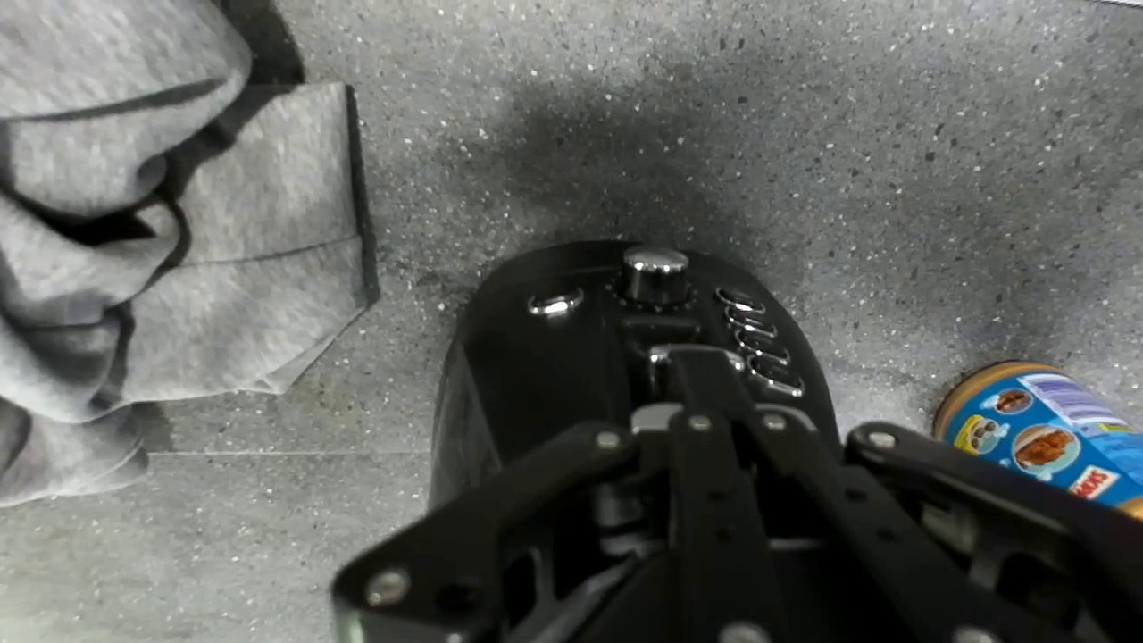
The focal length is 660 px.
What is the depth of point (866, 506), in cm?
9.5
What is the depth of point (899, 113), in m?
0.283
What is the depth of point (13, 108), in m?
0.178
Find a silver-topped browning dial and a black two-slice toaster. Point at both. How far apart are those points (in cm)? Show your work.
Silver-topped browning dial: pixel (656, 271), depth ~ 22.9 cm
Black two-slice toaster: pixel (536, 366), depth ~ 21.2 cm
Gap across the image ~ 5.2 cm
Depth gap = 22.9 - 21.2 = 1.7 cm
Straight-line distance = sqrt(gap across the image**2 + depth gap**2) = sqrt(5.2**2 + 1.7**2) = 5.5 cm
